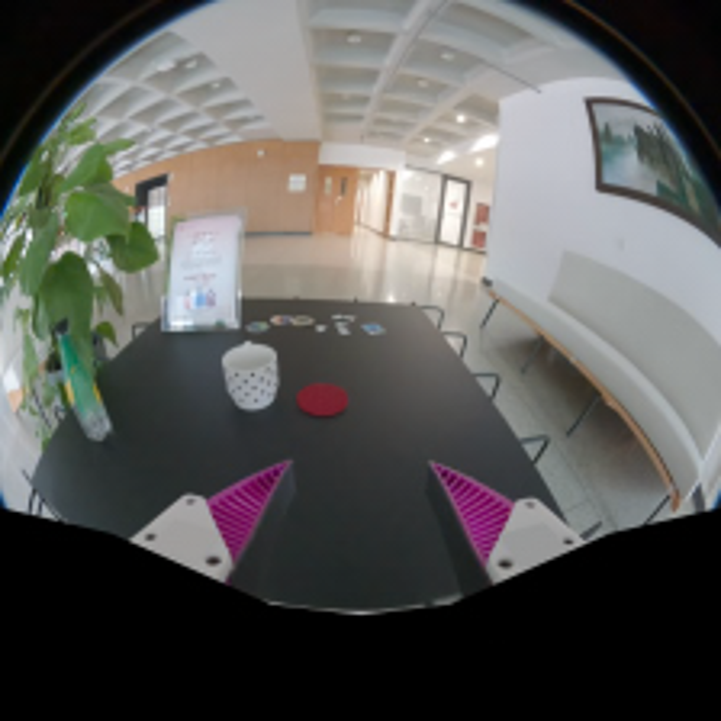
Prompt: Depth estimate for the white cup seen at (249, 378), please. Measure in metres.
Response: 0.40 m.

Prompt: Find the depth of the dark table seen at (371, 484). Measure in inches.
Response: 13 in.

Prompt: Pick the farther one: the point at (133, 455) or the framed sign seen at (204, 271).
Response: The framed sign seen at (204, 271).

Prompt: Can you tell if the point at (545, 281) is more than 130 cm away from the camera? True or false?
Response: True.

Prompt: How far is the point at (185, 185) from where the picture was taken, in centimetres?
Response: 513 cm.

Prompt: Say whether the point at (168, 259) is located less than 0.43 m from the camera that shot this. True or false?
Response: False.

